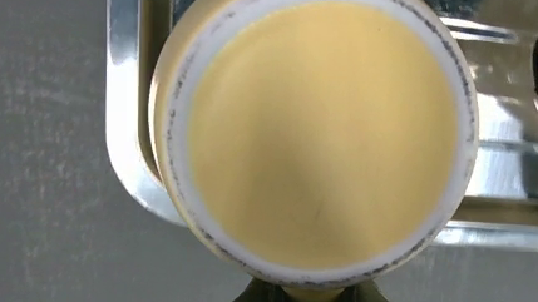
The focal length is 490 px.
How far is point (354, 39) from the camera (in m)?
0.08
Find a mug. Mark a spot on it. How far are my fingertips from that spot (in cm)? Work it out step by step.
Where the fingertips would meet: pixel (316, 265), depth ≈ 14.9 cm
Mug: pixel (314, 100), depth ≈ 8.4 cm
Forward = object depth - fingertip depth = 8.4 - 14.9 = -6.5 cm
Right of the fingertips ≈ -0.1 cm
Down from the fingertips ≈ -3.7 cm
Straight-line distance = √(forward² + right² + down²) = √((-6.5)² + (-0.1)² + (-3.7)²) = 7.5 cm
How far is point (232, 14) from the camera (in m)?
0.08
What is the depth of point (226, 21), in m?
0.08
